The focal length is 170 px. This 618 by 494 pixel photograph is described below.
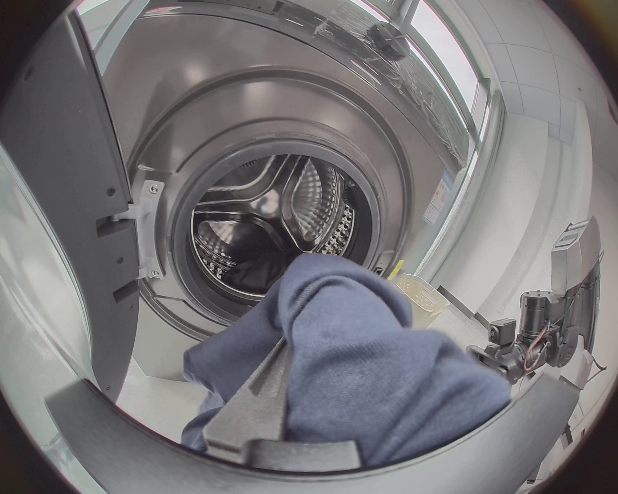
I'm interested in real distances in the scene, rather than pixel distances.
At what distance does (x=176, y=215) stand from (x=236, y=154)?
0.307ft

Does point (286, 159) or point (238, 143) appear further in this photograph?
point (286, 159)

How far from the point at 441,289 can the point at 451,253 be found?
1.656ft

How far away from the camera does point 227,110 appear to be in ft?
0.41

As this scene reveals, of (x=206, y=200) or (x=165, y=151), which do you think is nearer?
(x=165, y=151)

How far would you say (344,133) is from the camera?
0.570 ft

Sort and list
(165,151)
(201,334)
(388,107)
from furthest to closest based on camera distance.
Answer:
1. (201,334)
2. (388,107)
3. (165,151)

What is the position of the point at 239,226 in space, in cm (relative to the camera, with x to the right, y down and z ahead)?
(-21.0, -6.1, 48.9)

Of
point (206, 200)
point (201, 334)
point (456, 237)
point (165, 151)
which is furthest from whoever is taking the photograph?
point (456, 237)

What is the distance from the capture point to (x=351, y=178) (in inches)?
8.47

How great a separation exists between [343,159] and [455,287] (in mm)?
2410

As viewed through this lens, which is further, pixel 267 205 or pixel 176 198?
pixel 267 205

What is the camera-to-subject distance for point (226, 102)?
4.71 inches

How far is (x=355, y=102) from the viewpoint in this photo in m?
0.15

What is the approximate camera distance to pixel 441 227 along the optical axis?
1.54m

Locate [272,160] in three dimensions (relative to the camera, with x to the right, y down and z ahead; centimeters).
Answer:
(-9.6, -23.1, 41.6)

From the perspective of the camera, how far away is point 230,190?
1.361 ft

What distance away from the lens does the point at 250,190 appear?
429mm

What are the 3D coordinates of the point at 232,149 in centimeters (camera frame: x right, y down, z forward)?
(-7.6, -9.7, 14.4)

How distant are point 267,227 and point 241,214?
8.8cm

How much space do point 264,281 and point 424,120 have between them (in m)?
0.42

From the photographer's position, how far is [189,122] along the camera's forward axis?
0.12 m

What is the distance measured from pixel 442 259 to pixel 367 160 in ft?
6.71
